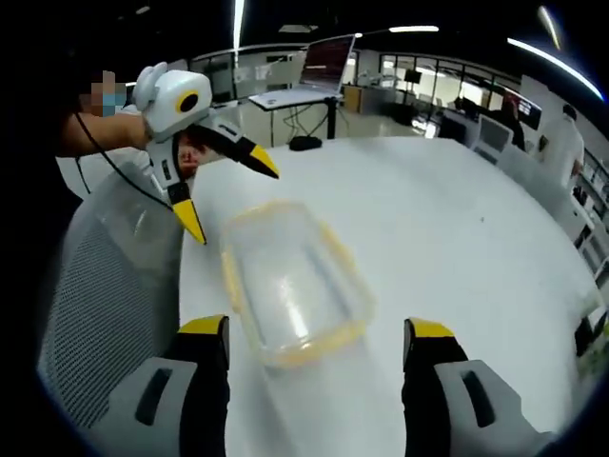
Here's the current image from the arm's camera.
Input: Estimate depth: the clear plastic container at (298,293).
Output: 23.3 centimeters.
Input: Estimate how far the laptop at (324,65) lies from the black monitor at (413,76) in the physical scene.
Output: 433.8 centimeters.
